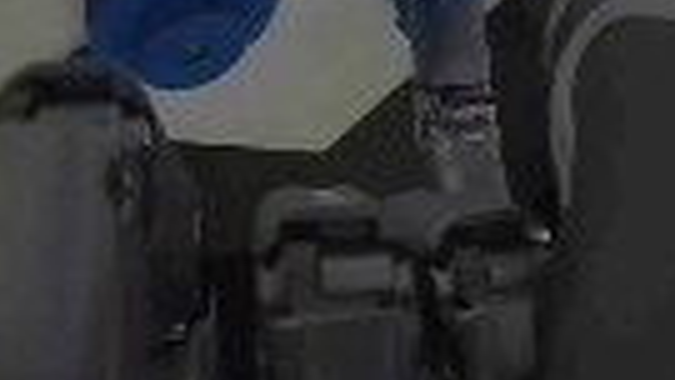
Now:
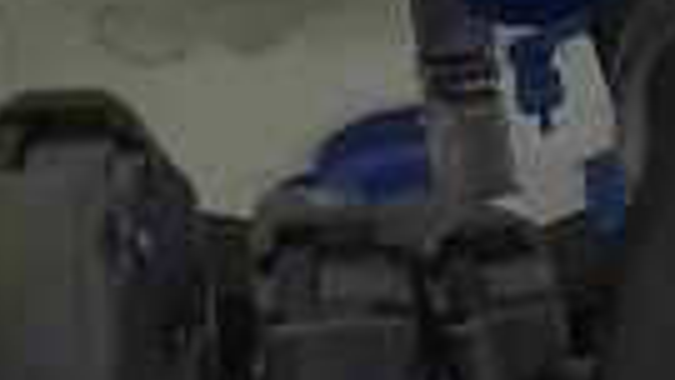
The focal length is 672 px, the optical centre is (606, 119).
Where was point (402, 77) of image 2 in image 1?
out of view
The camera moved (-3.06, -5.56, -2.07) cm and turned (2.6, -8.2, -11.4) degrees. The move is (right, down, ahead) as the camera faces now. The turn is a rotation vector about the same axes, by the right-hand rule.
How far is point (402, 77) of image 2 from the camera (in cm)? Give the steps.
In image 1: out of view, so can't triangulate
Depth ≈ 18.4 cm
